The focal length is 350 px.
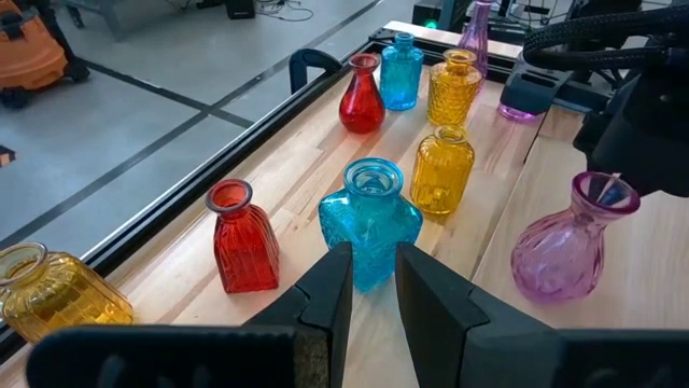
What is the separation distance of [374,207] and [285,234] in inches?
6.07

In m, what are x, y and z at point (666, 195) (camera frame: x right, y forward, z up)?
(0.341, 0.366, 0.001)

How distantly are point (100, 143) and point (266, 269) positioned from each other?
2054 millimetres

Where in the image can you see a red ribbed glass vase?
[242, 239]

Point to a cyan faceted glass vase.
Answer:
[370, 220]

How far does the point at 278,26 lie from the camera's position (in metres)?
3.071

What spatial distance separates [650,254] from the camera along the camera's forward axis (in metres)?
0.316

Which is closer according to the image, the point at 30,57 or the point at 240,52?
the point at 30,57

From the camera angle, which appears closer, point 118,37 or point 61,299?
point 61,299

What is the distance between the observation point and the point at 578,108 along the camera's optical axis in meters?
0.236

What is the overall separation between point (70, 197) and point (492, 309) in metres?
2.031

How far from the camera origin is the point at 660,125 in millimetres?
193

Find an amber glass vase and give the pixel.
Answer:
[444,171]

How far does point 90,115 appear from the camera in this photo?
2.085 metres

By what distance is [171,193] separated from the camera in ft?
1.351

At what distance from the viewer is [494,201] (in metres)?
0.425

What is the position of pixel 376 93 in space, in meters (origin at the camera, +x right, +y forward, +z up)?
(0.042, 0.498, 0.148)

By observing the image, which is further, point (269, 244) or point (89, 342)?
point (269, 244)

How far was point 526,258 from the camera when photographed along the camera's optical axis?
0.915 ft

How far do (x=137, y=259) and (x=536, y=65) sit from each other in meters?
0.407
